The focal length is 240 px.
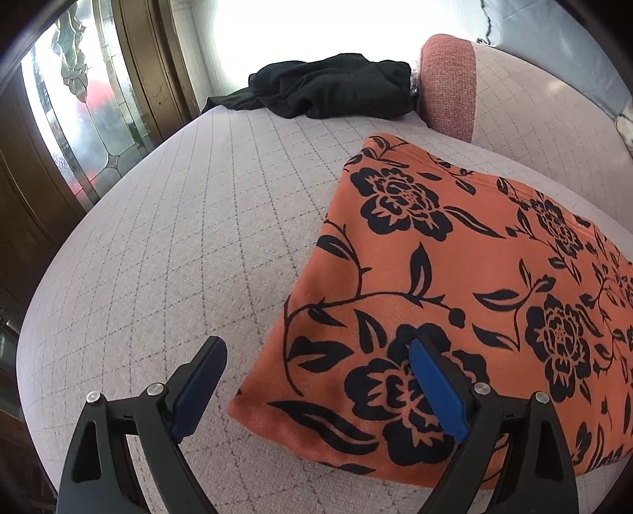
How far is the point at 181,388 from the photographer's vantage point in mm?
68

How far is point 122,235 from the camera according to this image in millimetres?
202

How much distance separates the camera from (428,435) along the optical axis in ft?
0.274

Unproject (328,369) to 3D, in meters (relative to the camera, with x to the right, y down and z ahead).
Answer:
(0.006, 0.047, 0.109)

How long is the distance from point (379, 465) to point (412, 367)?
4.9 centimetres

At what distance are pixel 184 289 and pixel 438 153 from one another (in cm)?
31.3

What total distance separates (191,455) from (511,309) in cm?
20.1

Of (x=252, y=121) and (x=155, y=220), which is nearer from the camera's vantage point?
(x=155, y=220)

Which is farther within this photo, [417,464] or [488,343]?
[488,343]

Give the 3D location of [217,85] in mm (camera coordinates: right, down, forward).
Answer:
(-432, -825, 780)

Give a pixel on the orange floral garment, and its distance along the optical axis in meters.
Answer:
(455, 277), 0.133 meters

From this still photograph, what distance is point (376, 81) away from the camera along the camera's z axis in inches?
12.75

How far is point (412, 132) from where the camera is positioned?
0.969ft

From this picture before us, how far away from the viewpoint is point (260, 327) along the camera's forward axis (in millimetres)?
131

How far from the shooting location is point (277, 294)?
0.471 ft

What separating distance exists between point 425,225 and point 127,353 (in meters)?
0.227

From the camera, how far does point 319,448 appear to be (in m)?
0.086

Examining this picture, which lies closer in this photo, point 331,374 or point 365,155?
point 331,374

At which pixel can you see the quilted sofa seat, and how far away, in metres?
(198, 237), 0.182 metres
